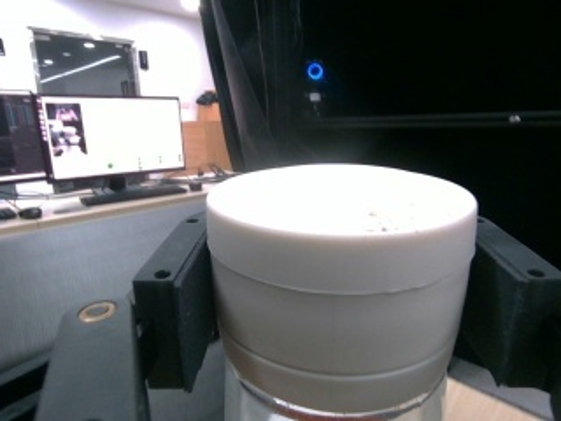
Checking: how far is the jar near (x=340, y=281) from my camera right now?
Around 6.3 cm.
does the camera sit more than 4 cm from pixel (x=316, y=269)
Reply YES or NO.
YES
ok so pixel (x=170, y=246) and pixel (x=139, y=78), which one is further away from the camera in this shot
Pixel (x=139, y=78) is the more distant one.
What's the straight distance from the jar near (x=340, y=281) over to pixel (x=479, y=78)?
That's roughly 123.5 cm.
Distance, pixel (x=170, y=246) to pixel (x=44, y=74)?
roughly 397.9 cm
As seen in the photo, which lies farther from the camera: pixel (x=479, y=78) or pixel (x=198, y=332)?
Farther: pixel (x=479, y=78)
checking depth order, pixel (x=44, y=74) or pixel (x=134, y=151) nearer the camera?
Pixel (x=134, y=151) is the nearer one.
